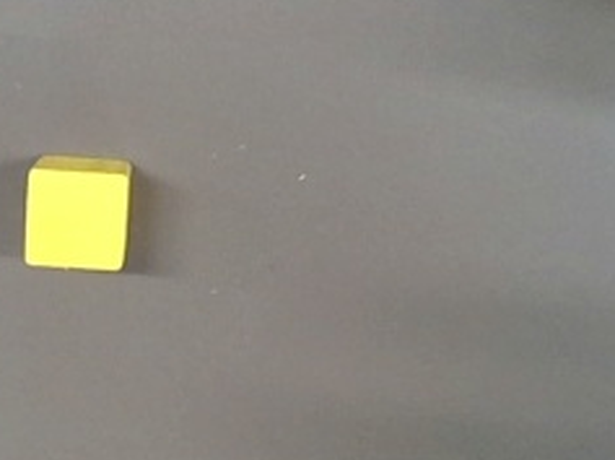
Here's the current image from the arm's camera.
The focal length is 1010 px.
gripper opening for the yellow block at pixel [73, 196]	5 cm
